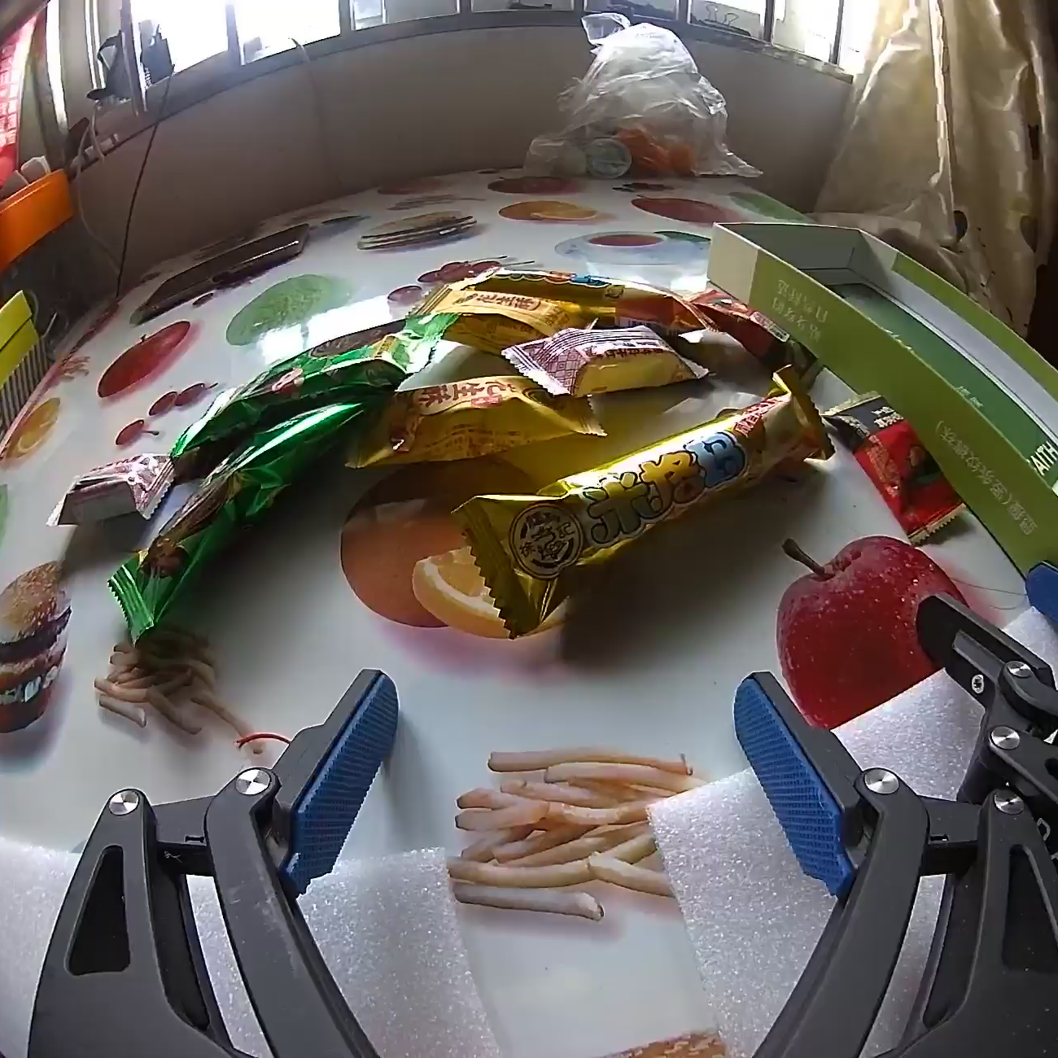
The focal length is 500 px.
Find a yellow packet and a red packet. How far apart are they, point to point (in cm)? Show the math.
Yellow packet: at (481, 417), depth ~ 15.1 cm
Red packet: at (870, 427), depth ~ 16.1 cm
Difference across the image ~ 14.2 cm
Depth difference = 16.1 - 15.1 = 1.0 cm
Straight-line distance = sqrt(difference across the image**2 + depth difference**2) = sqrt(14.2**2 + 1.0**2) = 14.2 cm
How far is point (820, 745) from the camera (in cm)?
8.0
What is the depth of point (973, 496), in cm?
15.0
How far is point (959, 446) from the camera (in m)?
0.149
